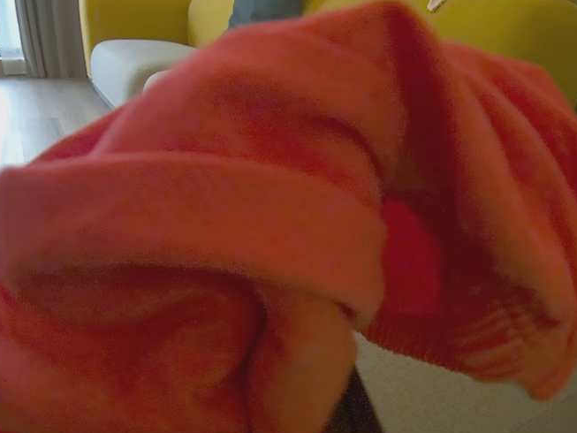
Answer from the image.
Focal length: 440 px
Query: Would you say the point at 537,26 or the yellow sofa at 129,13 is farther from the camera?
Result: the yellow sofa at 129,13
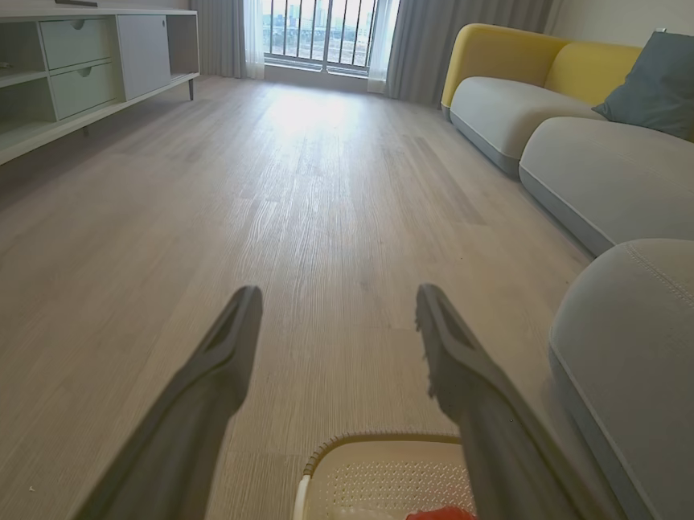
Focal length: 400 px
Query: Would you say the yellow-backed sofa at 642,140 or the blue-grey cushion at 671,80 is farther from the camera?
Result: the blue-grey cushion
